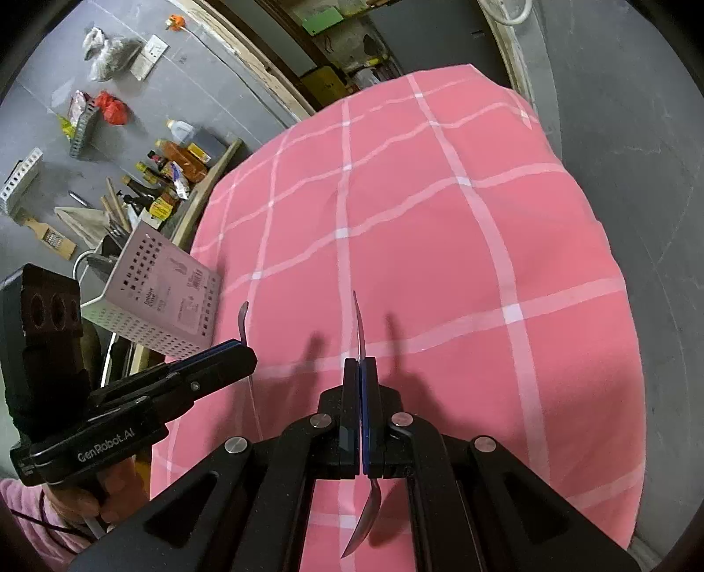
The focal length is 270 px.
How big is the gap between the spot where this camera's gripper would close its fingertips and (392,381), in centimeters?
2.6

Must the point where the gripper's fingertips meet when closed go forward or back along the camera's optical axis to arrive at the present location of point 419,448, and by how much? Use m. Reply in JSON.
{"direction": "back", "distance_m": 0.064}

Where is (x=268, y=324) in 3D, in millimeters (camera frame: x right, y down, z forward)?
(-71, 22, 219)

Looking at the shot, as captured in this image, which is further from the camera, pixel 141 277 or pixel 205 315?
pixel 205 315

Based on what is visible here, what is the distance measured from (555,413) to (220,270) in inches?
14.15

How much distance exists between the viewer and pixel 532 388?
100 mm

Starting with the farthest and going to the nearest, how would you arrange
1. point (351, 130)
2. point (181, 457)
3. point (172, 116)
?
1. point (172, 116)
2. point (351, 130)
3. point (181, 457)

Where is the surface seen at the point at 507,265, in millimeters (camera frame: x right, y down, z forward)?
(84, -17, 130)

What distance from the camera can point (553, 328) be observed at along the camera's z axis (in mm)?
105

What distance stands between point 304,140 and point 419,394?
0.336m

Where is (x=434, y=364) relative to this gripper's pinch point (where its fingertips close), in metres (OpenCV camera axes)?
(0.041, -0.002, 0.004)

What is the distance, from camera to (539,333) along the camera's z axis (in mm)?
108

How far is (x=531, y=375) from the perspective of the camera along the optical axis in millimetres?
103

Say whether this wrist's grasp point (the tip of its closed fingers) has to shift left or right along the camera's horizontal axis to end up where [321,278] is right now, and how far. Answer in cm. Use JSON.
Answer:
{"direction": "left", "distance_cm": 2.5}

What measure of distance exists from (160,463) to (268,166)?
42.9 cm

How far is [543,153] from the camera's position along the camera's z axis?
0.476ft

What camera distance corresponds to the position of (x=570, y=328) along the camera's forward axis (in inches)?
3.94

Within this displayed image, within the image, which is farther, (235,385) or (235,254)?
(235,254)

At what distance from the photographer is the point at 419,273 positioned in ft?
0.528

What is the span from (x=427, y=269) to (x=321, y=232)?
109 mm

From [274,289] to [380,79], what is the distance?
170.2 centimetres

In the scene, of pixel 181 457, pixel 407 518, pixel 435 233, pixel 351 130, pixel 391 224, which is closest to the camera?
pixel 407 518

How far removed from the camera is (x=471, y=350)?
125 millimetres

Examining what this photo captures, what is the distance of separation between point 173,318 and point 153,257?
70 millimetres

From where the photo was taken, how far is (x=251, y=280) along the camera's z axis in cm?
26.3

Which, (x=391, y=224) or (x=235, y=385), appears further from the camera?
(x=235, y=385)

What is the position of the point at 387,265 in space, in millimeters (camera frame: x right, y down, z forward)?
(22, -21, 177)
